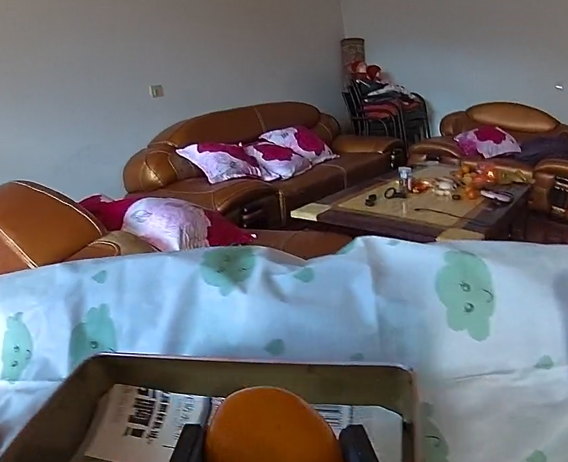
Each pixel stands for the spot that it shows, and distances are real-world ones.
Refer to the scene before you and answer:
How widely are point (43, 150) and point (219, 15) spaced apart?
1.79m

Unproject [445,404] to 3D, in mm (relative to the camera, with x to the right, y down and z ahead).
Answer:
(100, 101, 224)

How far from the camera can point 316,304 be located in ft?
0.90

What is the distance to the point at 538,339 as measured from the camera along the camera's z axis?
24.2cm

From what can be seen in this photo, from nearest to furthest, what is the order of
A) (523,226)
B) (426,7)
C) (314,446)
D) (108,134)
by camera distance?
(314,446), (523,226), (108,134), (426,7)

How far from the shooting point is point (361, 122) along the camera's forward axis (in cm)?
404.5

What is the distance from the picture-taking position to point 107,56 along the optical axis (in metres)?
2.43

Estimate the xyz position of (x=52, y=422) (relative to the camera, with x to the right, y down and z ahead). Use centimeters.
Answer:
(-13.4, 10.3, 19.4)

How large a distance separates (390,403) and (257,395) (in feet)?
0.43

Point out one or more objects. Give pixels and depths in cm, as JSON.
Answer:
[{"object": "smooth orange fruit", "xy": [274, 450], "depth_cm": 9.3}]

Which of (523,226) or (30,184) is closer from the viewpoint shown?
(30,184)

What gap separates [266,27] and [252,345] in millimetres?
3795

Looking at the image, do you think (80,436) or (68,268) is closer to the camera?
(80,436)

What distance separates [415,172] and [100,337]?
2139 mm

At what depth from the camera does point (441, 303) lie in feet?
0.87

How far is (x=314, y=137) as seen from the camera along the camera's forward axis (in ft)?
10.69

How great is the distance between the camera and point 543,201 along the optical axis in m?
2.73

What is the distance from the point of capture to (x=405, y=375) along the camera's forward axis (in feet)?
0.64
